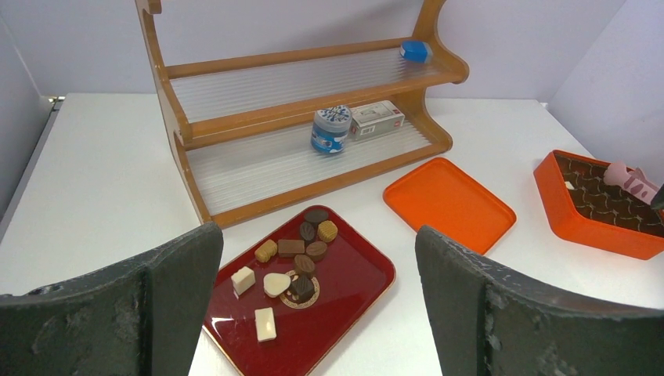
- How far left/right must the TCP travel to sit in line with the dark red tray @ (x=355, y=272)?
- Laterally, the dark red tray lies away from the gripper tips by 4.0 cm right.
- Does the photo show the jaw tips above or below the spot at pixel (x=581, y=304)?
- The jaw tips appear above the spot at pixel (x=581, y=304) in the photo.
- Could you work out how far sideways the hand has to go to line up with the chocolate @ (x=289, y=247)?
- To line the gripper up with the chocolate @ (x=289, y=247), it needs to move 5.4 cm left.
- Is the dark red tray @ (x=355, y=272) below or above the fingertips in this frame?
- The dark red tray @ (x=355, y=272) appears below the fingertips in the frame.
